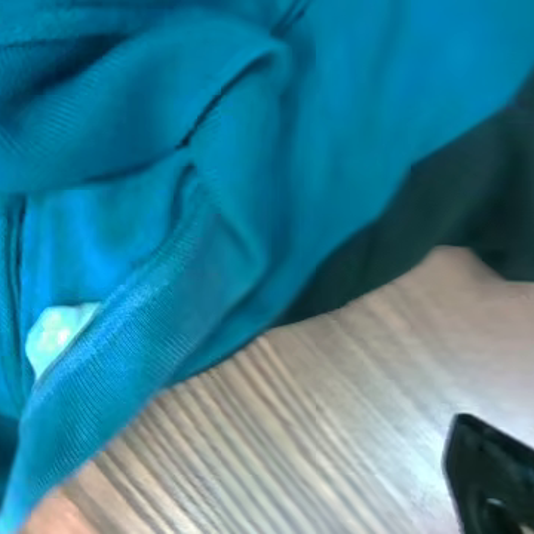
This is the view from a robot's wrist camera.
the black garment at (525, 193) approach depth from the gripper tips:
91 mm
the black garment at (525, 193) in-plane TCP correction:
Right 107 mm; up 22 mm
